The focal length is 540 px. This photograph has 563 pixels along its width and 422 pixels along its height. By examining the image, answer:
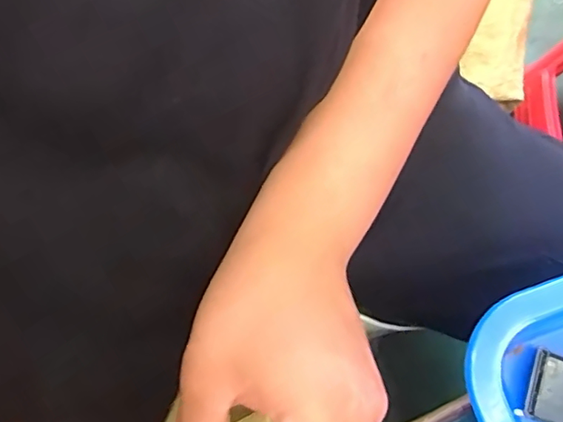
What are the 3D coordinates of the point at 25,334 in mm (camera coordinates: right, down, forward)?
(-114, 55, 252)

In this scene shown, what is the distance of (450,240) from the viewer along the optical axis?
0.43 meters

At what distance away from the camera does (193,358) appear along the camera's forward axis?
0.24m

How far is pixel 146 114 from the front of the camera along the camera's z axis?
21.3cm

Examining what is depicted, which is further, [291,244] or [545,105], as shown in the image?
[545,105]

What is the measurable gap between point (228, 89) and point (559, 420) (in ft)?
0.82

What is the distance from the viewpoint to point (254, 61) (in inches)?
8.36

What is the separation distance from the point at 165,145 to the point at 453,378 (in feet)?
0.95

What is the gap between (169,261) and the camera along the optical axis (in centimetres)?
29.4

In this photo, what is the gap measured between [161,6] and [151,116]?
0.153ft

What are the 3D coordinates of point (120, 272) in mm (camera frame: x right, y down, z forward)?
(-79, 30, 273)

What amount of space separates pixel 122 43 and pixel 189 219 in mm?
110

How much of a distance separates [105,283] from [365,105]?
156mm

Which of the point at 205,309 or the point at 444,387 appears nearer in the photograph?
the point at 205,309

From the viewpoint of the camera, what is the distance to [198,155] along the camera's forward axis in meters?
0.24

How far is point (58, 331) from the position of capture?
0.27m

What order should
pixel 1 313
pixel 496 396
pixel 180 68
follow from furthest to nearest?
pixel 496 396, pixel 1 313, pixel 180 68

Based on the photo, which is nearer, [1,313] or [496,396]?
[1,313]

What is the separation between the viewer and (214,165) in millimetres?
253

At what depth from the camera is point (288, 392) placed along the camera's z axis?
0.21m

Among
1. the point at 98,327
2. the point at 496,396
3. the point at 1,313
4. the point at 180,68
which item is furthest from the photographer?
the point at 98,327

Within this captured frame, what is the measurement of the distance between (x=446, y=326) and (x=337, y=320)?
0.21 meters

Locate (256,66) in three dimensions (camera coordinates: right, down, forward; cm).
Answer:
(-1.0, -5.8, 21.5)
